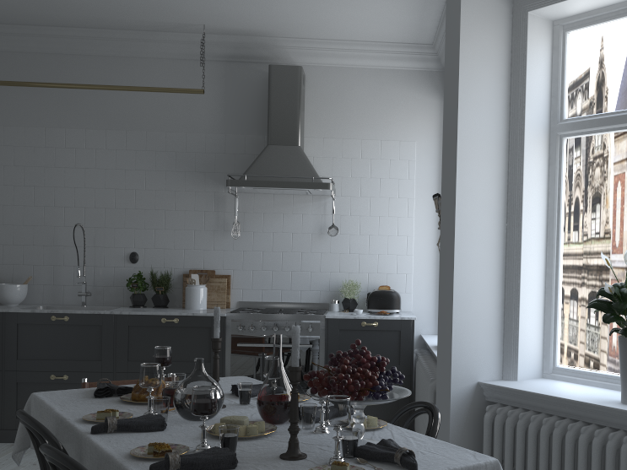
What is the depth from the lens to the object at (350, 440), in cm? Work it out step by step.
Edge pixels: (349, 426), (350, 458)
Real span across the line of sight ≈ 10.4 cm
Apparent span = √((350 - 349)² + (458 - 426)²) = 32 px
Focal length ≈ 750 px
Depth = focal length · real span / apparent span = 750 · 10.4 / 32 = 243.8 cm
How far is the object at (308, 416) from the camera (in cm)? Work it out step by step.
Edge pixels: (309, 401), (306, 430)
Real span across the line of sight ≈ 11.0 cm
Apparent span = √((309 - 306)² + (430 - 401)²) = 29 px
Depth = focal length · real span / apparent span = 750 · 11.0 / 29 = 284.5 cm
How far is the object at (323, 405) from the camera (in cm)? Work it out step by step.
Edge pixels: (320, 392), (321, 433)
Real span across the line of sight ≈ 15.5 cm
Apparent span = √((321 - 320)² + (433 - 392)²) = 41 px
Depth = focal length · real span / apparent span = 750 · 15.5 / 41 = 283.5 cm
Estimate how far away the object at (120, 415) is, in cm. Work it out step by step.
Edge pixels: (82, 418), (133, 414)
Real span across the line of sight ≈ 20.1 cm
Apparent span = √((133 - 82)² + (418 - 414)²) = 51 px
Depth = focal length · real span / apparent span = 750 · 20.1 / 51 = 295.6 cm
